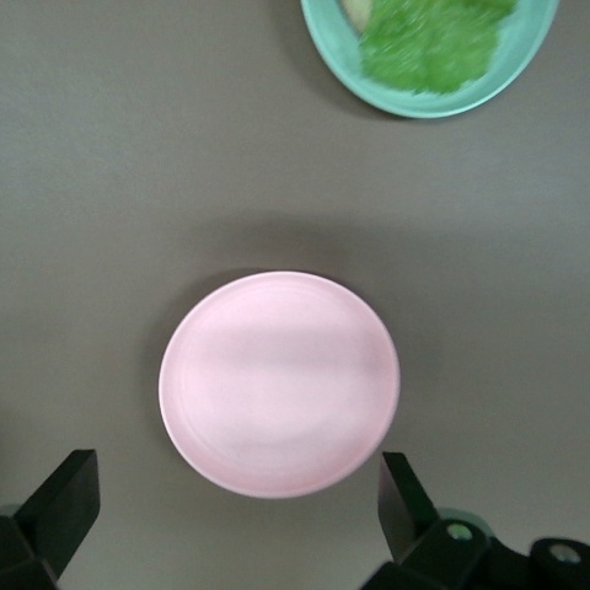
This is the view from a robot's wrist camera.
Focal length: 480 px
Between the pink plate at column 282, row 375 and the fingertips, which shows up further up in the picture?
the pink plate at column 282, row 375
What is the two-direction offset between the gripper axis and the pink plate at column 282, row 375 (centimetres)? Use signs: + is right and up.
2.2, -2.5
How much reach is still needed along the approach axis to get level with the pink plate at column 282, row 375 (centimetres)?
25.1
